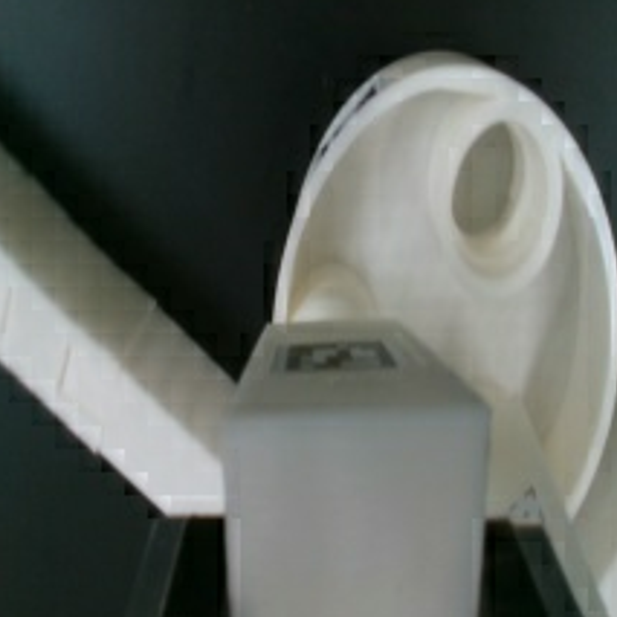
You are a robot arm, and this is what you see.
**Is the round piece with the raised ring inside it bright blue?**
No, it's white.

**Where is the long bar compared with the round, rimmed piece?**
The long bar is to the left of the round, rimmed piece.

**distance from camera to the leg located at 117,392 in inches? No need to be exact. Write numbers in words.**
six inches

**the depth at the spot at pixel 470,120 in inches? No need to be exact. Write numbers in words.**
five inches

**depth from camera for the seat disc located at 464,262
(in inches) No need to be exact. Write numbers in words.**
six inches

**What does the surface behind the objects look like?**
A plain, dark surface.

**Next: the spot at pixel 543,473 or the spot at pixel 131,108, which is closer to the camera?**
the spot at pixel 543,473

